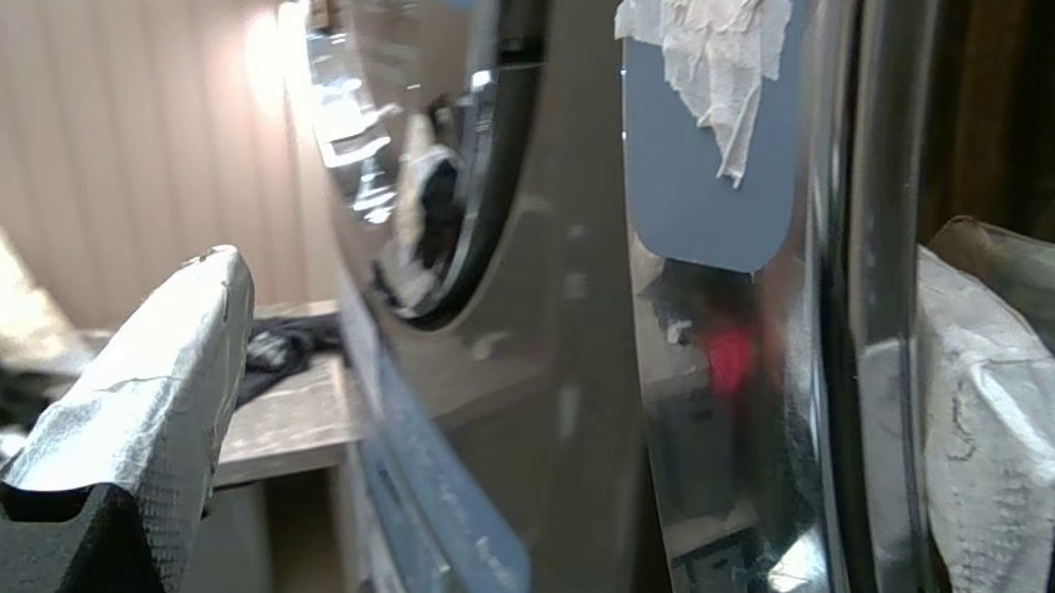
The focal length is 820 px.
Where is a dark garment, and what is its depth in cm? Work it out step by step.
Location: (283, 340)
Edge pixels: (264, 320), (295, 373)
Size in pixels = √((295 - 264)² + (373 - 320)²) = 61 px
Actual size ≈ 9.8 cm
Depth = focal length × actual size / size in pixels = 820 × 9.8 / 61 = 131.7 cm
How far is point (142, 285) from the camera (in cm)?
144.0
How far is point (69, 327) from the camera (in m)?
1.343
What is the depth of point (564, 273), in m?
0.346
